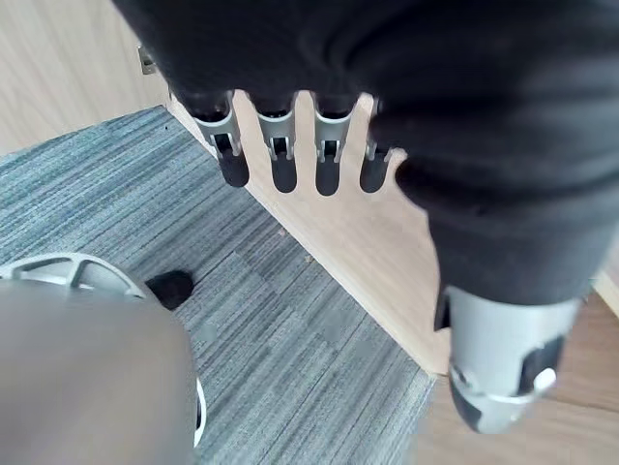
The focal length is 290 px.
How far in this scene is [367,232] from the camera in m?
0.667

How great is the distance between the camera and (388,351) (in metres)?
0.684

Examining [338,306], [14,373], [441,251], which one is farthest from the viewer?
[338,306]

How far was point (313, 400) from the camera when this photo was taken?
1.953 feet

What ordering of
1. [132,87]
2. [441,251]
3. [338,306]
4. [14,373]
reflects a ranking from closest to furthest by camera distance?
1. [441,251]
2. [14,373]
3. [132,87]
4. [338,306]

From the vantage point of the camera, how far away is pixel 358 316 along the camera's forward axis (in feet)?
2.225

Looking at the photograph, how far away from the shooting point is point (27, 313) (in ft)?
0.541

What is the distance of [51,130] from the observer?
478 mm

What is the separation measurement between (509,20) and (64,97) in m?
0.605

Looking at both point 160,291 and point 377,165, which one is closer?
point 377,165

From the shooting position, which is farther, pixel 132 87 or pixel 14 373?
pixel 132 87

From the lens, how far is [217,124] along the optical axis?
121mm

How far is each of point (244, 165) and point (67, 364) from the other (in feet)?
0.438

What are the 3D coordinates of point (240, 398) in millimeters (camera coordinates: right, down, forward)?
(-146, 293, 548)

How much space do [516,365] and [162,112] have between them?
739 millimetres

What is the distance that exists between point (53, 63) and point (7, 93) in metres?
0.073

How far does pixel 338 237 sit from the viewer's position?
63.6 cm

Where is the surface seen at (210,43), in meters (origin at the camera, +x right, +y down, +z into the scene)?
(-0.023, -0.042, 0.062)

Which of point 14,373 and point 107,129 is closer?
point 14,373

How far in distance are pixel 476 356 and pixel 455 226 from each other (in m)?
0.033

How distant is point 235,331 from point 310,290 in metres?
0.179

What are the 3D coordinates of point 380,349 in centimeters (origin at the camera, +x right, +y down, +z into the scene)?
(14.3, 24.8, 67.8)

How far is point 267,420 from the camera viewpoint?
1.824 ft
